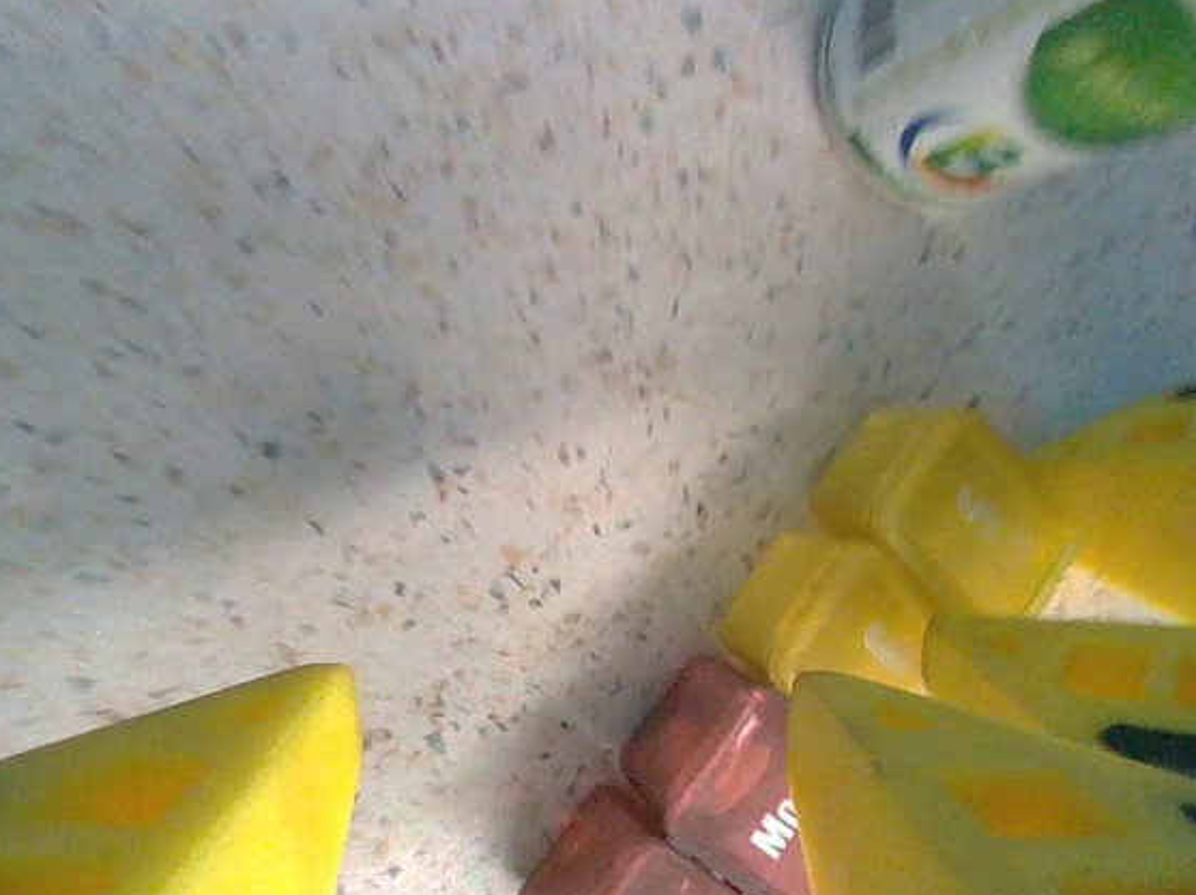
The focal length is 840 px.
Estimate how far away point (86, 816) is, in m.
0.06
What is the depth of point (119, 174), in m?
0.13
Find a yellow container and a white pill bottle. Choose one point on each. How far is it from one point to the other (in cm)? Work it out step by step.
Yellow container: at (825, 602), depth ≈ 13.6 cm
White pill bottle: at (1055, 31), depth ≈ 11.4 cm
Offset across the image ≈ 8.8 cm
Depth offset = 13.6 - 11.4 = 2.2 cm
Total distance = √(offset across the image² + depth offset²) = √(8.8² + 2.2²) = 9.1 cm
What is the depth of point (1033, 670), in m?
0.12
